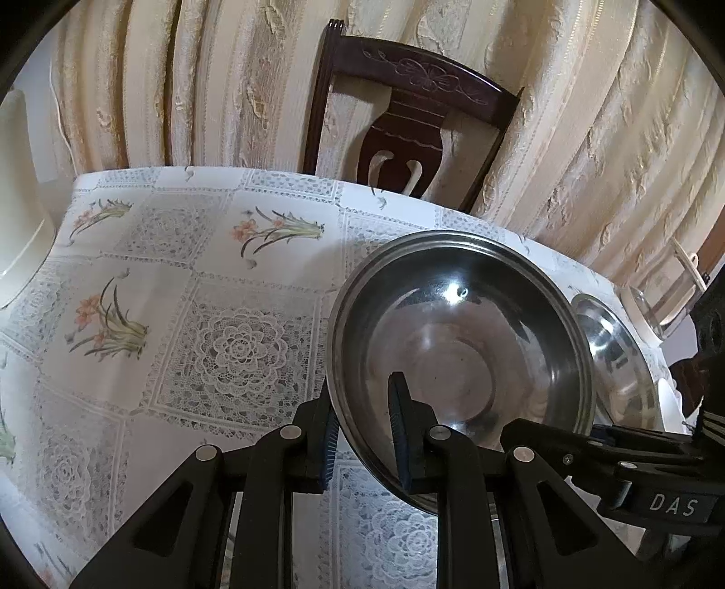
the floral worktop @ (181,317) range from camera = 0.147 meters
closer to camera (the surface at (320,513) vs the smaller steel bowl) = The surface at (320,513)
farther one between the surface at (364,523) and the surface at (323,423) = The surface at (364,523)
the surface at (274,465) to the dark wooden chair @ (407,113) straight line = 0.550 meters
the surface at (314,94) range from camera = 0.405 meters
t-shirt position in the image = Can't see any t-shirt
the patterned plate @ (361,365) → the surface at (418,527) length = No patterned plate in view
